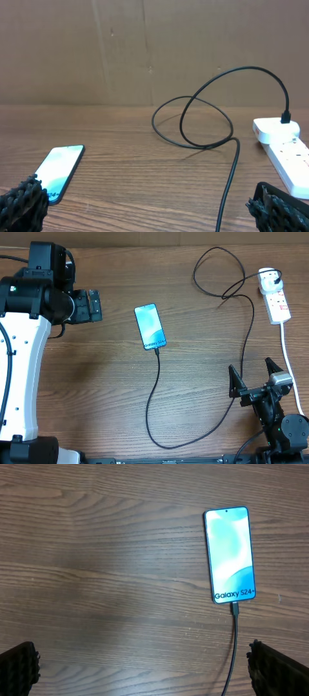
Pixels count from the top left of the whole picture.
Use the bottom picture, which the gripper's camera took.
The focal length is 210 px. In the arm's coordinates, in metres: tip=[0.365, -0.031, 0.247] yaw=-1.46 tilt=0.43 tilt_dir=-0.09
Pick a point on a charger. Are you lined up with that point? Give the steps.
Charger: at (235, 638)
Spot straight below the gripper: (123, 594)
Error right in the picture ≈ 0.195 m
Error up in the picture ≈ -0.075 m
Picture right, in the arm's axes = (cos(yaw), sin(yaw)) = (cos(-1.46), sin(-1.46)) = (0.111, -0.994)
Picture up, in the arm's axes = (-sin(yaw), cos(yaw)) = (0.994, 0.111)
Move = error right × picture right + error up × picture up = 0.195 × (0.111, -0.994) + (-0.075) × (0.994, 0.111) = (-0.053, -0.202) m
New position = tip + move = (0.365, -0.031) + (-0.053, -0.202) = (0.312, -0.233) m
Length of the move = √((-0.053)² + (-0.202)²) = 0.209 m
Lined up (within 0.02 m)? 0.209 ≥ 0.02, so no
